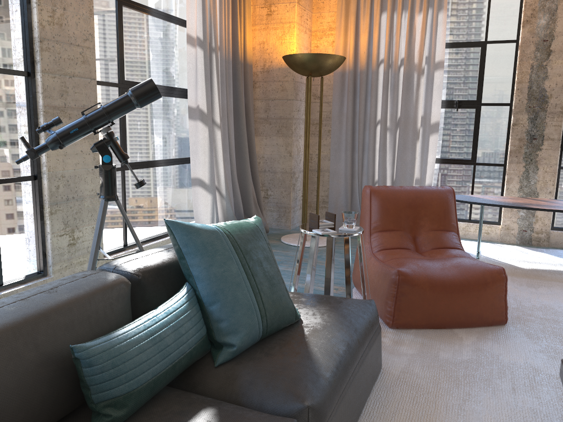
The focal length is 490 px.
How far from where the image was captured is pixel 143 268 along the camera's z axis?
5.40ft

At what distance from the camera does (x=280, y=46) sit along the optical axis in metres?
5.28

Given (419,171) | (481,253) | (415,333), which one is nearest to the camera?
(415,333)

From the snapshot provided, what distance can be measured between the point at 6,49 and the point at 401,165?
12.2ft

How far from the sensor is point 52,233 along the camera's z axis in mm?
3110

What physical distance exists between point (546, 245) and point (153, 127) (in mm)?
4042

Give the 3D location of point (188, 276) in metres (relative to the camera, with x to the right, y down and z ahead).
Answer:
(-0.32, 0.23, 1.69)

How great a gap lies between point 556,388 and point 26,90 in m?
3.26

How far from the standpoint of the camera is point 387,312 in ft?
9.37

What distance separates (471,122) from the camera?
17.0ft

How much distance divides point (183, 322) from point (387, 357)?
1.34m

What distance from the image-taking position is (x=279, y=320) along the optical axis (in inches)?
70.9

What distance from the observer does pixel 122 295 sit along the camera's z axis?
4.92 feet

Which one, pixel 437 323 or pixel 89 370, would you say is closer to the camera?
pixel 89 370

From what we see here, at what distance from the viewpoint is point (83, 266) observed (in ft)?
11.1

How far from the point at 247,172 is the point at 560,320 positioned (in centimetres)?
298

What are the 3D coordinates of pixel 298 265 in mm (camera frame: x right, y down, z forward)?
(92, 297, 2671)

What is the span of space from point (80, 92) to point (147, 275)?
2070 mm

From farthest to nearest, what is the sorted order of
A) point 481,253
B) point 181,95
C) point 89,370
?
point 481,253
point 181,95
point 89,370

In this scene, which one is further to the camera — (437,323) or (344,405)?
(437,323)

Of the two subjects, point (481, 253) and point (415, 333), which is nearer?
point (415, 333)

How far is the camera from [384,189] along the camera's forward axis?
3.42m

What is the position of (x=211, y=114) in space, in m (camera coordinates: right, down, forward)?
(-0.63, -0.87, 4.37)
